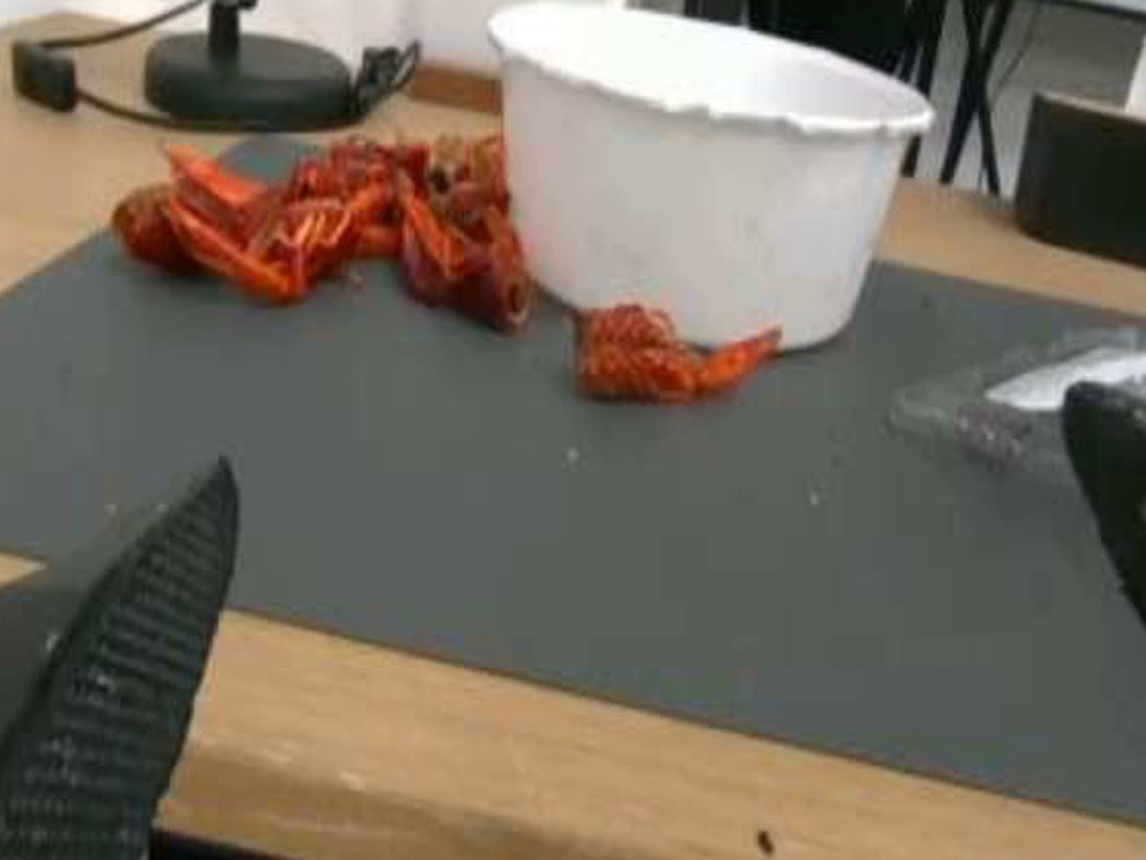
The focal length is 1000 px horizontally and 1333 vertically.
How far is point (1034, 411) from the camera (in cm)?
40.4
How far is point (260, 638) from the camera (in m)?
0.27
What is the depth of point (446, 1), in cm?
78.7
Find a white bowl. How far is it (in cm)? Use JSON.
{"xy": [701, 166], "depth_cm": 42.2}
